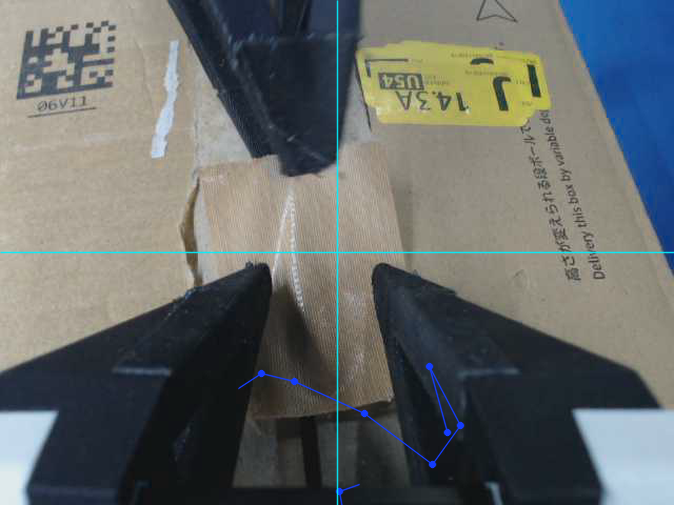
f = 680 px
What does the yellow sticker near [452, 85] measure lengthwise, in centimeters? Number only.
5.7

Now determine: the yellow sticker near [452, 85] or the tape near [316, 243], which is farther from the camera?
yellow sticker

